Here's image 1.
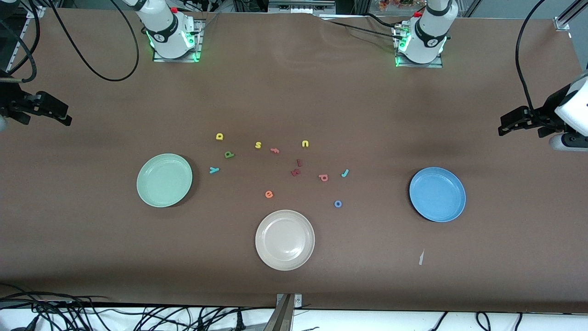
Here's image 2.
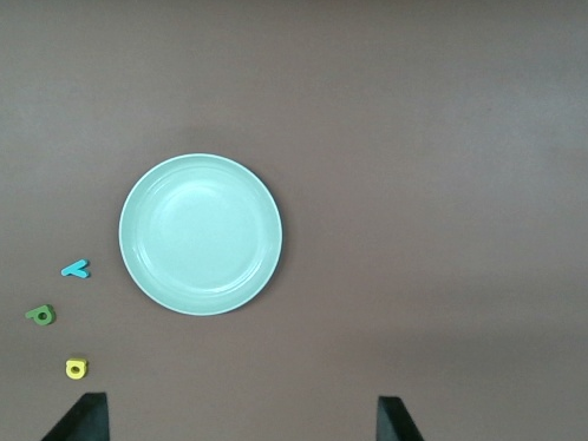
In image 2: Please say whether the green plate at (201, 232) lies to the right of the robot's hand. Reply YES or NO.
NO

